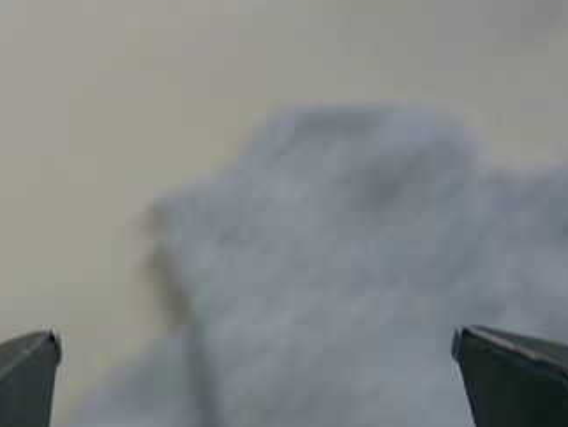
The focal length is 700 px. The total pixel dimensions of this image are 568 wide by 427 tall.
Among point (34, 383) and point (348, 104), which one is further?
point (348, 104)

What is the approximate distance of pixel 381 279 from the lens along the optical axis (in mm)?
184

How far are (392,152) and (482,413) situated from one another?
13.2cm

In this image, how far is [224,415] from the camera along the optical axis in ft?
0.496

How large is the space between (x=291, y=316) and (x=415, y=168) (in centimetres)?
6.8

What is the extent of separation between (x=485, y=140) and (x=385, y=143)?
3.1cm

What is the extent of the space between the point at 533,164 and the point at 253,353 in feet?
0.357

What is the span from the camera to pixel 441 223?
0.201 metres

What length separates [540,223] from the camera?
0.668 feet

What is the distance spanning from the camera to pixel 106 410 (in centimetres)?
15.1

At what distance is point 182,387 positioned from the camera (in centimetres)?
15.6

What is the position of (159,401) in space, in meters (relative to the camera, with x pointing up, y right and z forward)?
(-0.043, -0.028, 0.153)

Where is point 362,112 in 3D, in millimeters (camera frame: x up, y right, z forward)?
(32, 24, 233)

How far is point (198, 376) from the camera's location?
159 millimetres

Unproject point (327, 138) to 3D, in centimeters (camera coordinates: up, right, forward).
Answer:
(2.3, 1.3, 22.4)

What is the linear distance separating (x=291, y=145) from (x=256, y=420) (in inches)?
3.82

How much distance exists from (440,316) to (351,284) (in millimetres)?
23

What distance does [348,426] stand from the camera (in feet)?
0.492

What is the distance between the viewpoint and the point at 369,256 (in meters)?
0.190
